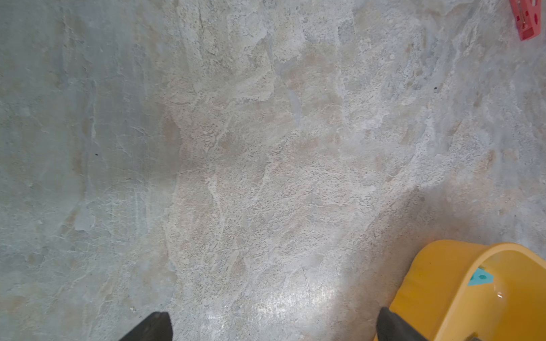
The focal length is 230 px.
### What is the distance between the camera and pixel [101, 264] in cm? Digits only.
18.1

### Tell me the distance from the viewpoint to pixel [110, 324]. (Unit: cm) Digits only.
18.1

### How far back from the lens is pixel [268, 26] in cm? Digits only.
20.9

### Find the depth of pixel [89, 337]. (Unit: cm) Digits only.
17.8

